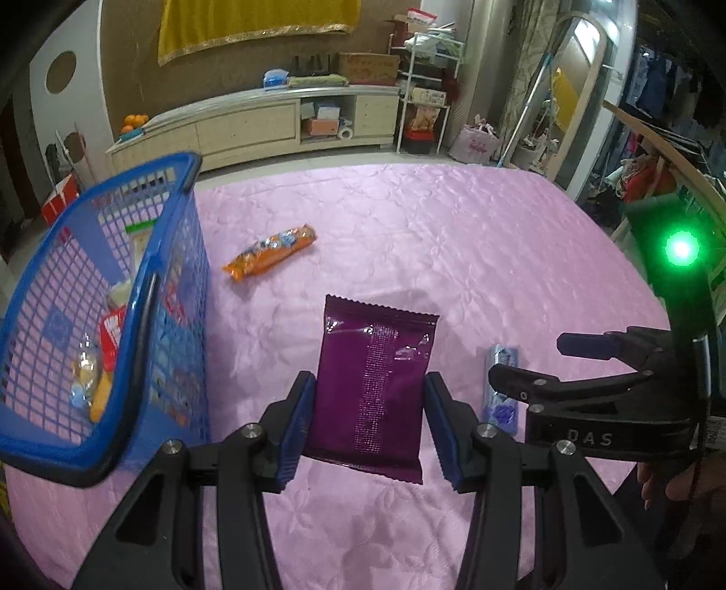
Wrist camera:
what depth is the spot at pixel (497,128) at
About 1512 millimeters.

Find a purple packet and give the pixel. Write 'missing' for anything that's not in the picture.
(374,385)

